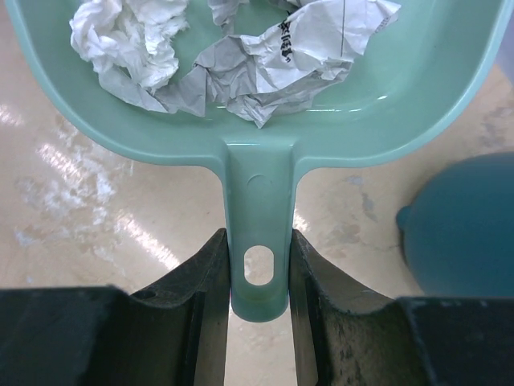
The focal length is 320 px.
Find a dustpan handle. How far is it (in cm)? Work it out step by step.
Pixel: (258, 184)
Endpoints: (228, 233), (291, 233)
Size in the image = 291 − 228 = 63 px
Actual size ≈ 2.5 cm
Depth = focal length × actual size / size in the image = 320 × 2.5 / 63 = 12.7 cm
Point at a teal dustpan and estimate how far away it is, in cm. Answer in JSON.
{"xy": [423, 67], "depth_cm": 11.6}
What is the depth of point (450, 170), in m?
0.371
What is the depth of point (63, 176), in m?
0.342
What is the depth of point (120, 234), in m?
0.358
